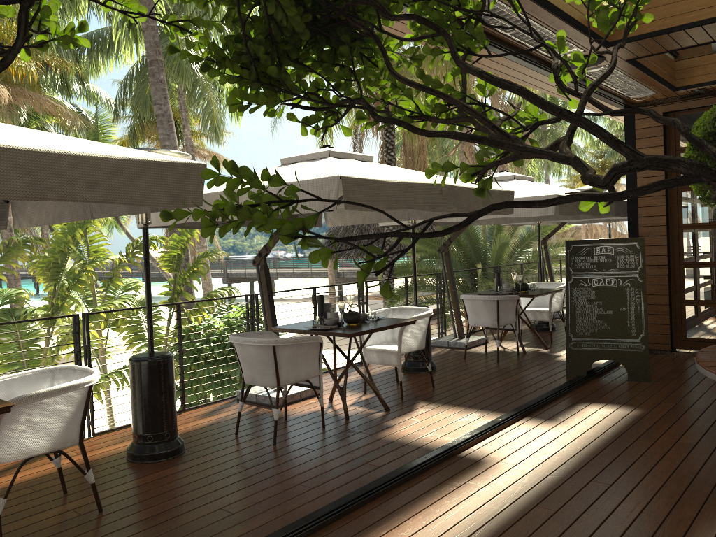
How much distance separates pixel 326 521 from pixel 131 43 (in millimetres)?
13932

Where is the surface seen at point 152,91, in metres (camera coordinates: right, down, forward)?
(-4.14, -3.33, 12.48)

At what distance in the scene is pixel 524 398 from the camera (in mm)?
5540

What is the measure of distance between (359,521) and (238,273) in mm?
44598

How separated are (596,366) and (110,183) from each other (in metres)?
5.56

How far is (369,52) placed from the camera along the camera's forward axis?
43.1 inches

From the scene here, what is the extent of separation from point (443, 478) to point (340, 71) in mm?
3194

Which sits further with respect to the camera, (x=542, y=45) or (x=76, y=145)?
(x=76, y=145)

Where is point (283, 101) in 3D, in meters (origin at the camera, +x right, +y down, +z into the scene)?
(-0.12, -0.25, 0.99)

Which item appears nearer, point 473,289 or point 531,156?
point 531,156

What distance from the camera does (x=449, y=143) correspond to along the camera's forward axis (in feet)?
156

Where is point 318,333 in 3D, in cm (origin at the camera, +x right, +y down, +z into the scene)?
(-32, 63, 509)

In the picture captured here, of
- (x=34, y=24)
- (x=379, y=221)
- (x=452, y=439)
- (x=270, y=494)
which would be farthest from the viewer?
(x=379, y=221)

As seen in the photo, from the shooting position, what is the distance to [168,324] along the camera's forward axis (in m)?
11.3

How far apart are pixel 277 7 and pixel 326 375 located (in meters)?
6.12

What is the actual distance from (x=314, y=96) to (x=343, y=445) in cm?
376

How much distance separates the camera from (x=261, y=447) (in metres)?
4.49

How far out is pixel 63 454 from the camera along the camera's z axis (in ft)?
11.0

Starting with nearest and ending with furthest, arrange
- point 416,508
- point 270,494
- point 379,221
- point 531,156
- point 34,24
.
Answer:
point 531,156 < point 34,24 < point 416,508 < point 270,494 < point 379,221

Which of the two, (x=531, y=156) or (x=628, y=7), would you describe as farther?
(x=628, y=7)

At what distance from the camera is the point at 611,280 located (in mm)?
6309

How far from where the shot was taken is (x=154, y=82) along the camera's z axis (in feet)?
40.8

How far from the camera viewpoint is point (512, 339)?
884 cm
